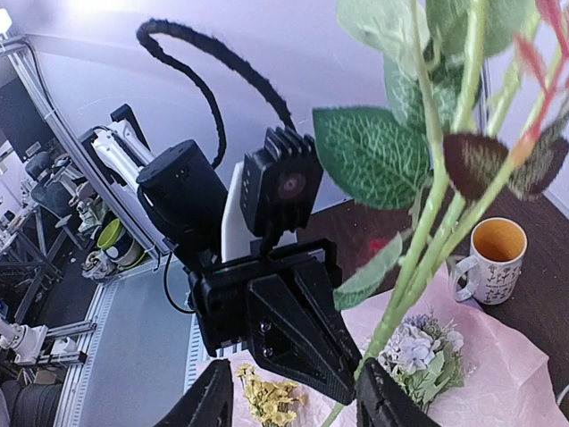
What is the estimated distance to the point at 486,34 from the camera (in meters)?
0.059

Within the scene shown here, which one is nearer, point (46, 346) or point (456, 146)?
point (456, 146)

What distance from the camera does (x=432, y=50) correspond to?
6.7 centimetres

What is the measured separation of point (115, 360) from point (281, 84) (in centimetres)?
75.7

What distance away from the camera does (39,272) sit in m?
2.614

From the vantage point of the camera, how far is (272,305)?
0.487ft

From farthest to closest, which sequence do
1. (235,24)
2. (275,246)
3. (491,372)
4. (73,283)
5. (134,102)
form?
(73,283), (134,102), (235,24), (491,372), (275,246)

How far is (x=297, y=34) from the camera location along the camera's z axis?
0.542 meters

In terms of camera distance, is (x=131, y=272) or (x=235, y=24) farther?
(x=131, y=272)

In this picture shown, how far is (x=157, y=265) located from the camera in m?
0.836

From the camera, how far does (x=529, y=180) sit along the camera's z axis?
0.069m

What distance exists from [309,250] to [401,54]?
0.145 m

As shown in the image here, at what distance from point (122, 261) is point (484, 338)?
0.941m

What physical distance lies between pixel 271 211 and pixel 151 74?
0.584 m

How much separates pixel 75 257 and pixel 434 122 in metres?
3.867

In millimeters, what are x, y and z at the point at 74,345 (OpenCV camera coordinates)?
(-621, 389, 689)

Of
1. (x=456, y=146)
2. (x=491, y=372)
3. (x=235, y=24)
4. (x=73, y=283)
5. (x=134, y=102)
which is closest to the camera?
(x=456, y=146)

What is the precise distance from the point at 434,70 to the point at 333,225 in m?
0.629

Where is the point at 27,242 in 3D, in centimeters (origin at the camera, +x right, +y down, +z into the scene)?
(-281.6, 32.2, 247.6)

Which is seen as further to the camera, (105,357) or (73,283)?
(73,283)

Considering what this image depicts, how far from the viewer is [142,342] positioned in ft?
2.053

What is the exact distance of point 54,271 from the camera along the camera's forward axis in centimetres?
272.2

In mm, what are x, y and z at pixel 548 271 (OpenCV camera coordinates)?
(460, 101, 380)
